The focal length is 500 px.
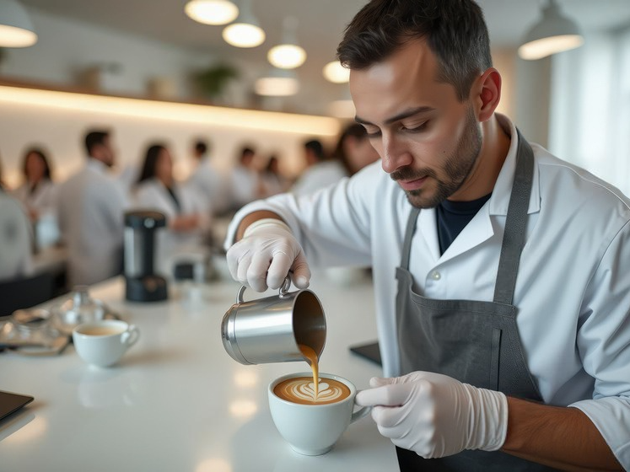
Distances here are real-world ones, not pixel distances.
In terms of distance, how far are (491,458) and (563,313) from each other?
13.6 inches

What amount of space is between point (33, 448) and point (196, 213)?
3.92 meters

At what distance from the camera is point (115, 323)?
4.51 ft

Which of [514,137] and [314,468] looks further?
[514,137]

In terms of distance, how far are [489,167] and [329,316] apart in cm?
81

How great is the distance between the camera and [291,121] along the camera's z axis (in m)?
9.22

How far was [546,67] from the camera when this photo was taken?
5.84 m

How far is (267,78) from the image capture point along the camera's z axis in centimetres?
529

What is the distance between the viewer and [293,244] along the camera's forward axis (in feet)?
4.01

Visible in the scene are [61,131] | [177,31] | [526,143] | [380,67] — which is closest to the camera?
[380,67]

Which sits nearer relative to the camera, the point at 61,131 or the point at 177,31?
the point at 61,131

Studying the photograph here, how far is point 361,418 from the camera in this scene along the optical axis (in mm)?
1063

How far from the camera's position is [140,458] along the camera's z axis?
91 cm

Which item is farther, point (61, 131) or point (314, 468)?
point (61, 131)

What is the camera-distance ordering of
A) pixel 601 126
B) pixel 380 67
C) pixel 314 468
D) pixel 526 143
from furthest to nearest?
pixel 601 126 → pixel 526 143 → pixel 380 67 → pixel 314 468

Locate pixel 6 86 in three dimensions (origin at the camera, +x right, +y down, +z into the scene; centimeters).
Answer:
(-249, -121, 387)

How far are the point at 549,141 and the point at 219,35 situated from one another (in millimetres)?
4040

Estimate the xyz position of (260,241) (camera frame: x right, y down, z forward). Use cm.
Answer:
(-14, 1, 123)

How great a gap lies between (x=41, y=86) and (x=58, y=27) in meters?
1.02

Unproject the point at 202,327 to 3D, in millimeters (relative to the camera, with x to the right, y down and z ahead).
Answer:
(-386, 315, 1691)

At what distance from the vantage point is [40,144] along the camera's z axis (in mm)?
4735

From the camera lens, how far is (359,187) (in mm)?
1613

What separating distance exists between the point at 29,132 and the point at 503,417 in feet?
16.2
